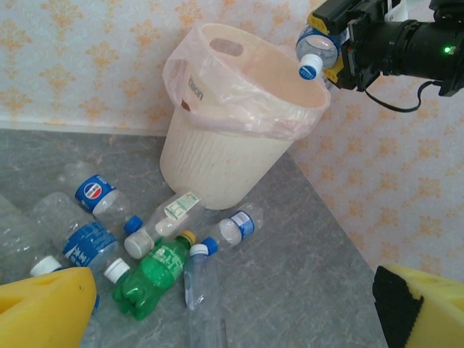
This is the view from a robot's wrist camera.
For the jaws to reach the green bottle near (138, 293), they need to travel 12.8cm left, 24.3cm down and 20.6cm forward.
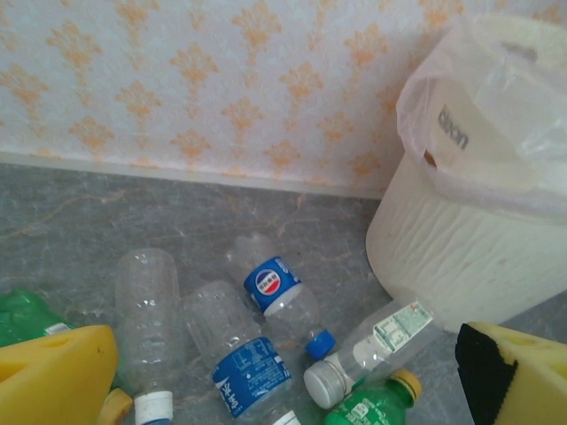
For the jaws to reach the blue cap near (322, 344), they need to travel 4.0cm right, 20.7cm down and 19.6cm forward.
